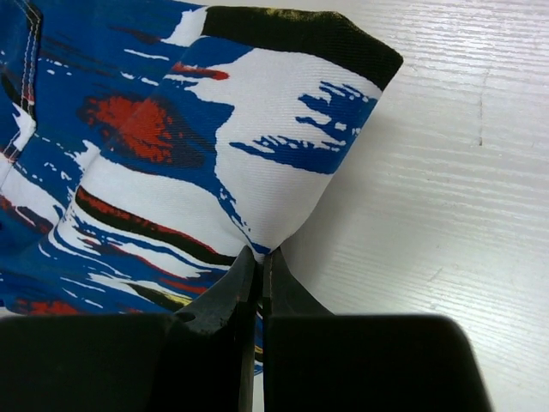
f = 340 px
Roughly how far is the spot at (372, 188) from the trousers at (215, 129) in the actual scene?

approx 102 millimetres

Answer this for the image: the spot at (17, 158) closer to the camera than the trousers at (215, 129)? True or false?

false

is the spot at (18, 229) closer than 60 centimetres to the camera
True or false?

true

